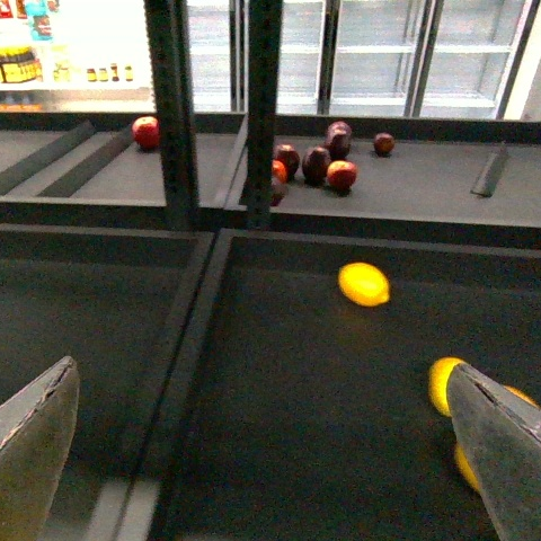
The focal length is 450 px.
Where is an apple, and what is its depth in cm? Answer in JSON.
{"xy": [342, 175], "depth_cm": 110.9}
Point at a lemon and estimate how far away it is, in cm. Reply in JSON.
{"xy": [362, 281], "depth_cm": 75.4}
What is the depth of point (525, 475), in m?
0.08
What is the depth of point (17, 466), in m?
0.07
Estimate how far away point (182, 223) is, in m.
0.86
